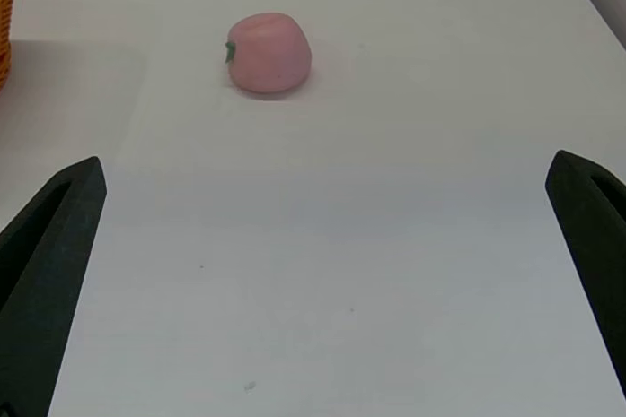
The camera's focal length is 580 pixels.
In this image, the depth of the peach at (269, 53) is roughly 400 mm.
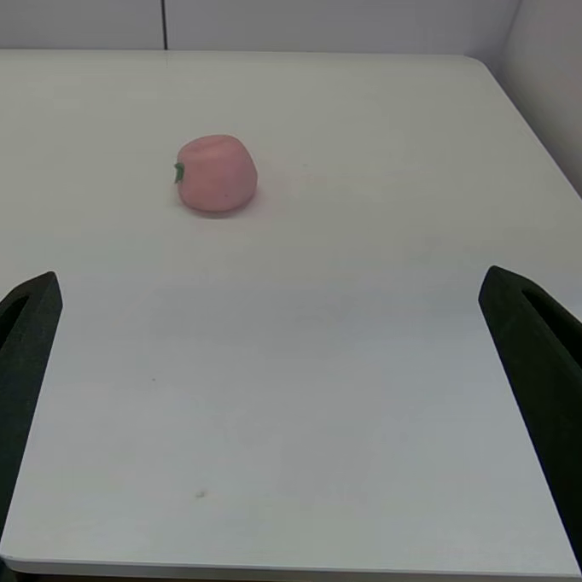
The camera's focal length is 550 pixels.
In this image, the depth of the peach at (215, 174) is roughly 398 mm.
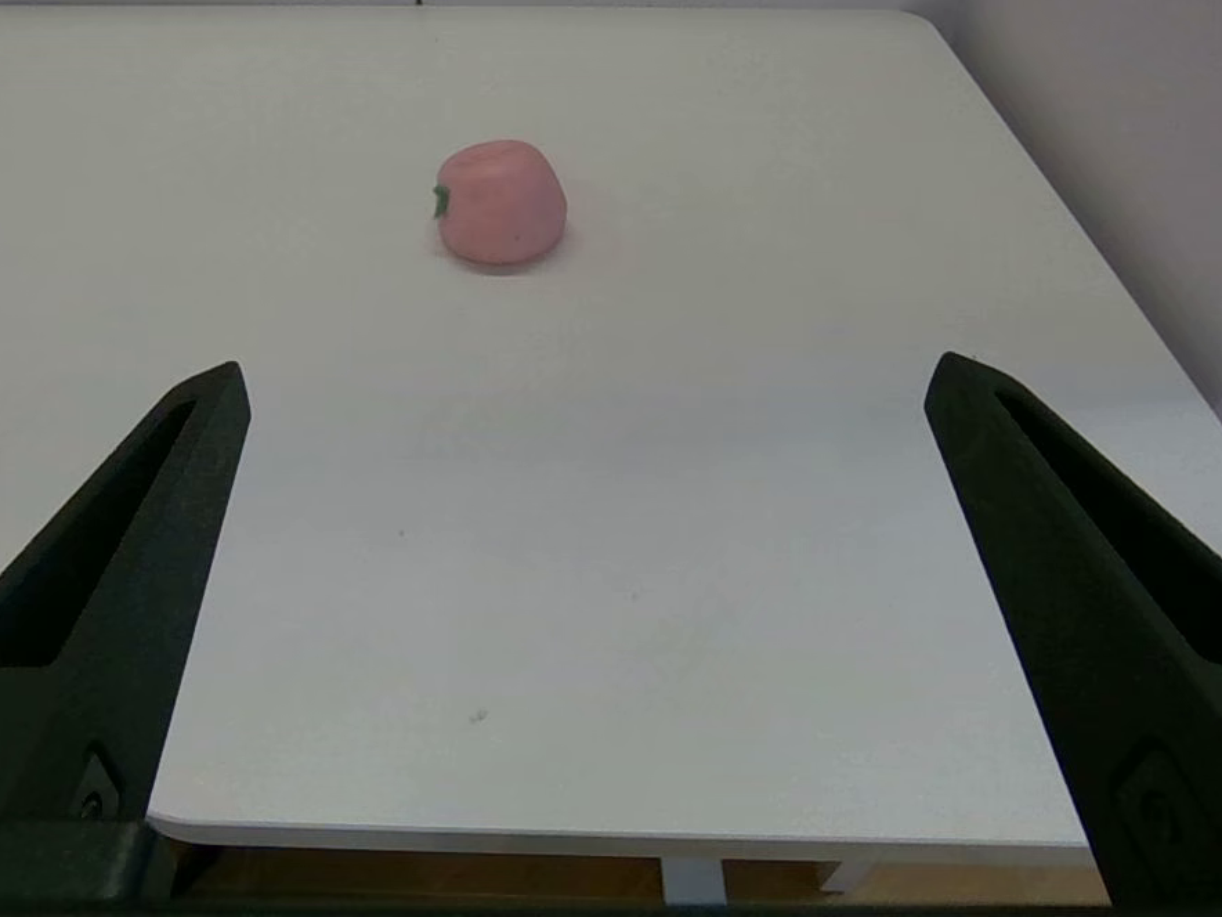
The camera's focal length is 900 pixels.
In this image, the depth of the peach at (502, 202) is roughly 400 mm.
